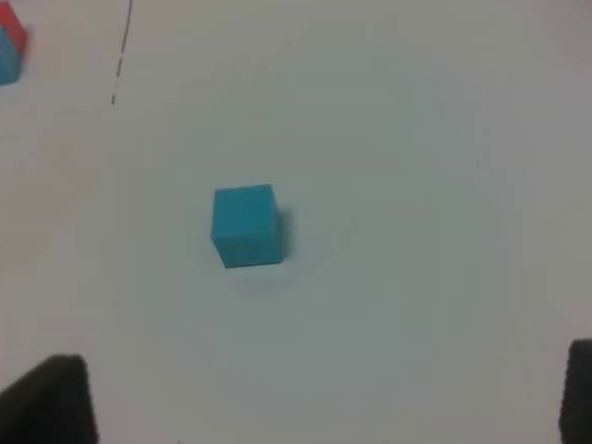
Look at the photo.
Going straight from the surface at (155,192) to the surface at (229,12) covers 0.236 m.
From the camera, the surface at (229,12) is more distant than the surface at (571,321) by 0.252 m.
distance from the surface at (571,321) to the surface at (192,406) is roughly 0.232 m
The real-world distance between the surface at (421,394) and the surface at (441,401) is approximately 0.011 m.
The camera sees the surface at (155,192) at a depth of 0.487 m.
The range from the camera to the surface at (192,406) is 0.373 m.
